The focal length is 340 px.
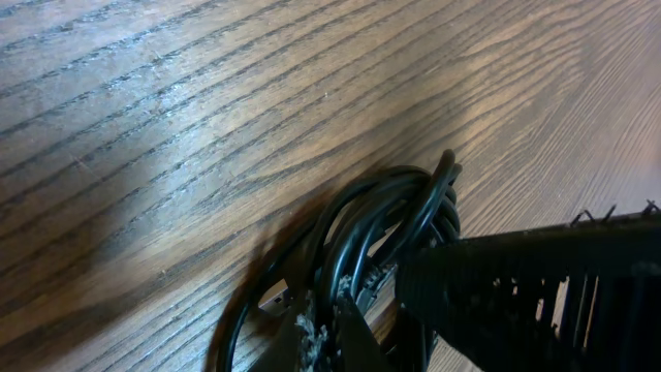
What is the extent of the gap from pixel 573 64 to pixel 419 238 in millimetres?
255

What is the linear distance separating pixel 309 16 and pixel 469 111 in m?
0.11

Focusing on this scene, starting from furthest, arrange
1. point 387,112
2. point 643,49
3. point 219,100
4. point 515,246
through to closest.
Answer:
point 643,49 > point 387,112 > point 219,100 > point 515,246

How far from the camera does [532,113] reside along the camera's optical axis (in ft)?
0.77

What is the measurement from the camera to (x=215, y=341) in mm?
111

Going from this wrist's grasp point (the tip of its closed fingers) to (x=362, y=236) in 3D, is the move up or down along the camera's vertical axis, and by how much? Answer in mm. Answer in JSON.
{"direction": "up", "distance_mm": 17}

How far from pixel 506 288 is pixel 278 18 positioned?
0.364 ft

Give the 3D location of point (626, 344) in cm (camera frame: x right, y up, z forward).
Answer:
(6.4, -3.4, 7.3)

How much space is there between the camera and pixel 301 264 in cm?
12.6

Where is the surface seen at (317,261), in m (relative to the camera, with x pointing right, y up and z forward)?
(-0.005, -0.026, 0.118)

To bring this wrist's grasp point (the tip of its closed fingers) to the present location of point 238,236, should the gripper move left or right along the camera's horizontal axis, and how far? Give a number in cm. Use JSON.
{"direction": "left", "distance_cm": 3.1}

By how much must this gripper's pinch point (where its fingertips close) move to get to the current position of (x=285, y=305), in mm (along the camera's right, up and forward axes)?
(-16, -10, 29)

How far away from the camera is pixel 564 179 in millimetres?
276

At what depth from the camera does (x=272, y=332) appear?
0.405 ft

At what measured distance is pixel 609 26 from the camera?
0.32 metres

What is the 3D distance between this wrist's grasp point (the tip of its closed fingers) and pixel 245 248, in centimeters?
3.7

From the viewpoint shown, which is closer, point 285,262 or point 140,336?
point 140,336

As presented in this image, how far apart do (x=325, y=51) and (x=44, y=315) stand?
119 millimetres

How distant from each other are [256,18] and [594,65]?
12.91 inches

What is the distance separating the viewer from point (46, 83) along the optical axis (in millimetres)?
82

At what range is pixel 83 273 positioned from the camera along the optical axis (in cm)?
8.9

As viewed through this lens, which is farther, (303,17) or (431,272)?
(303,17)

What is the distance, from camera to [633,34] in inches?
14.22

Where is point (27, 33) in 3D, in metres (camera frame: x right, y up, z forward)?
(-0.072, 0.036, 0.079)

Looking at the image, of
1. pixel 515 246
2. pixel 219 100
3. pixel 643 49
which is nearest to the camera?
pixel 515 246

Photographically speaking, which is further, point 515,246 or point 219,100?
point 219,100

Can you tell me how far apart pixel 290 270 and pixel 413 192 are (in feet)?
0.18
